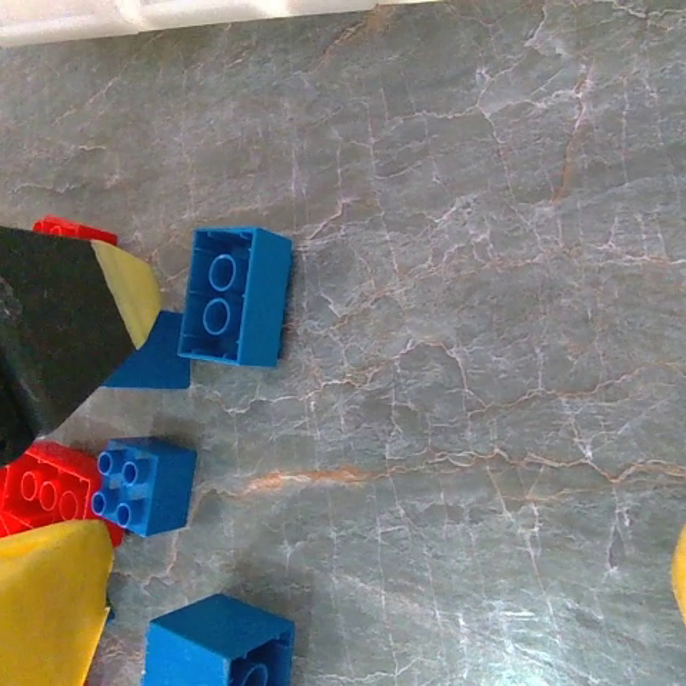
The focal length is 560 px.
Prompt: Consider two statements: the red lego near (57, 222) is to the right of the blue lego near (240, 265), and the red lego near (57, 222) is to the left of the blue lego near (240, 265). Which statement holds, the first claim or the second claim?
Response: the second claim

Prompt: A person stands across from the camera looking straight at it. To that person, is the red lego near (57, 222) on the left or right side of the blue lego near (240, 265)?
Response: right

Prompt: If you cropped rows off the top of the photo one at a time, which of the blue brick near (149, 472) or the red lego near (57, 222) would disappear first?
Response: the red lego

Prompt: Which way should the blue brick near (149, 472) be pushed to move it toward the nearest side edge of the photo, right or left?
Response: left

